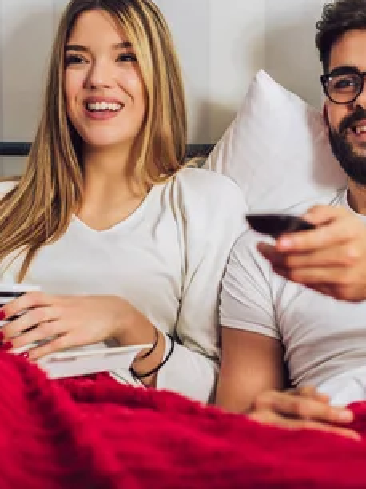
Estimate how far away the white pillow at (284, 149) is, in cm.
172.4
